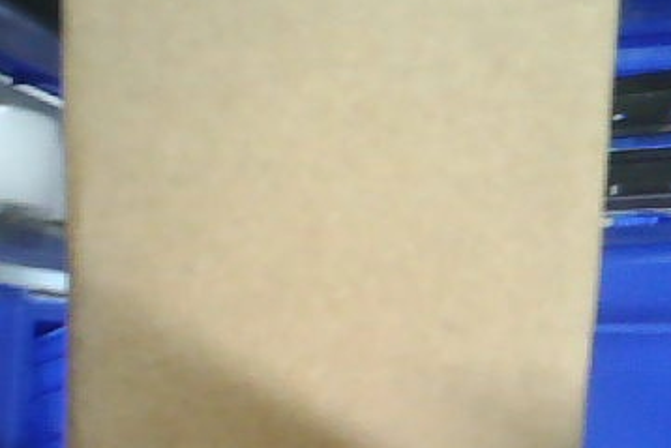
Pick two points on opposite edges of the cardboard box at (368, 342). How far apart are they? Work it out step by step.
Physical size ≈ 4.6 cm
Edges: (71, 341), (588, 344)
Size in the image = √((588 - 71)² + (344 - 341)²) = 517 px
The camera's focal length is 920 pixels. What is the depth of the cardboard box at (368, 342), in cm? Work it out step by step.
Depth = focal length · physical size / size in the image = 920 · 4.6 / 517 = 8.2 cm
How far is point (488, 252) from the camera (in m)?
0.080
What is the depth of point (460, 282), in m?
0.080
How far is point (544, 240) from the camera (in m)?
0.082
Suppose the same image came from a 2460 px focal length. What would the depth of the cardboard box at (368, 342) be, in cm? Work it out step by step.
Depth = focal length · physical size / size in the image = 2460 · 4.6 / 517 = 21.9 cm
